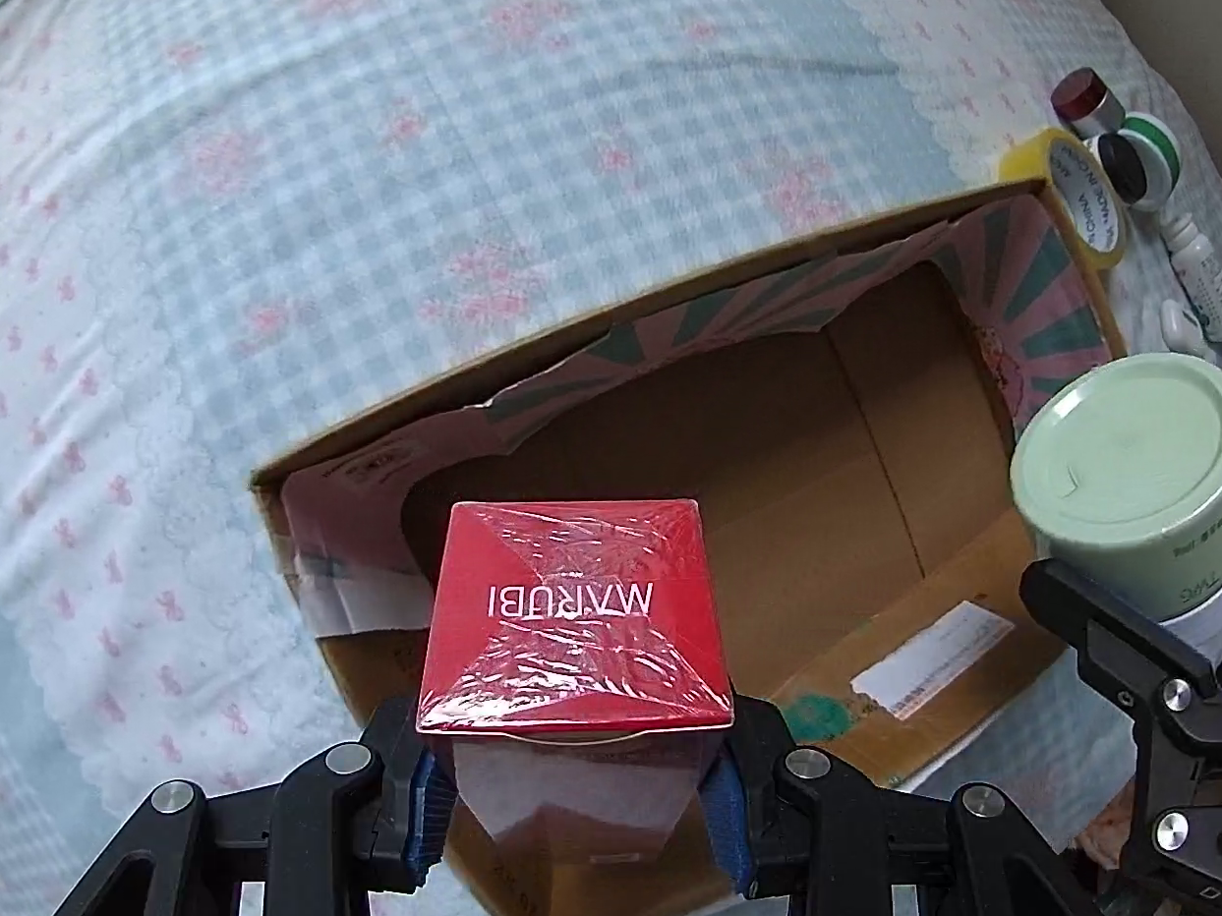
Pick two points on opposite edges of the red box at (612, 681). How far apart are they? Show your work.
True size ≈ 4.1 cm
Endpoints: (422, 683), (728, 680)
Size in the image = √((728 - 422)² + (683 - 680)²) = 306 px
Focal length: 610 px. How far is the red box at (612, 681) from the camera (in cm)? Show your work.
Depth = focal length × true size / size in the image = 610 × 4.1 / 306 = 8.2 cm
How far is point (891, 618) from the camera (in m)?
0.24
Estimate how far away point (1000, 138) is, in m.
0.27
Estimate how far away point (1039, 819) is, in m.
0.28
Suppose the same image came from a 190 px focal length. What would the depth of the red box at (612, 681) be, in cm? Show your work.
Depth = focal length × true size / size in the image = 190 × 4.1 / 306 = 2.5 cm
